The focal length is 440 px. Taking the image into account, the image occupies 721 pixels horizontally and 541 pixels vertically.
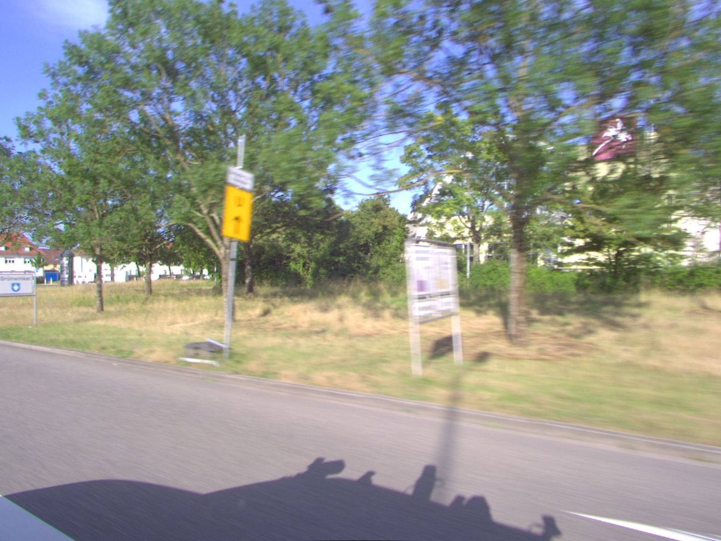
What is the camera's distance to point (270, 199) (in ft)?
72.2

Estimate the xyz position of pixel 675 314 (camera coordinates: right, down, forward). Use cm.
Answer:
(928, 123, 1310)

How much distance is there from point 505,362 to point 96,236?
16078mm

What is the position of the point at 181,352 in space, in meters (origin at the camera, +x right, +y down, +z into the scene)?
(-3.42, 1.50, 8.37)

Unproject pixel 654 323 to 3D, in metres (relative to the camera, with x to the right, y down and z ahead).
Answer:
(7.18, 1.24, 10.86)

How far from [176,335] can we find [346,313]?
519 cm

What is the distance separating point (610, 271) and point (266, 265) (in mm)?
28155

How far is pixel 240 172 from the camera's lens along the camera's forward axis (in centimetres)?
807

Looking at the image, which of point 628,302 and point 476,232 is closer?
point 628,302

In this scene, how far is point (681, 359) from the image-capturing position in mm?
7453

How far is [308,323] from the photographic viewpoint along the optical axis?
13.6 meters

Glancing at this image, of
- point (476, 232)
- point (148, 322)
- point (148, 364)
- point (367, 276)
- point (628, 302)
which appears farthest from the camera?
point (367, 276)

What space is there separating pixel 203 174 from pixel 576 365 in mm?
8992

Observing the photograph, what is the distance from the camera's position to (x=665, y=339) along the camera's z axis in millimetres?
8855

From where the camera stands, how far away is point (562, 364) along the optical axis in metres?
7.60

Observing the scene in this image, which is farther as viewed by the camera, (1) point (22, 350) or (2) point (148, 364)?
(1) point (22, 350)

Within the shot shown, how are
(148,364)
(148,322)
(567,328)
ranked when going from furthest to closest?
1. (148,322)
2. (567,328)
3. (148,364)

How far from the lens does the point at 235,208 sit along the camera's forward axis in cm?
791

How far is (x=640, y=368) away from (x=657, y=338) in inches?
97.4

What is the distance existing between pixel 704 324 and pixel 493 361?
6332mm

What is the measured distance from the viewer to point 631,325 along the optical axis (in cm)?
1117

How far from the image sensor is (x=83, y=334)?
10.4 meters

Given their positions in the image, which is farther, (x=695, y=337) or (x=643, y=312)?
(x=643, y=312)
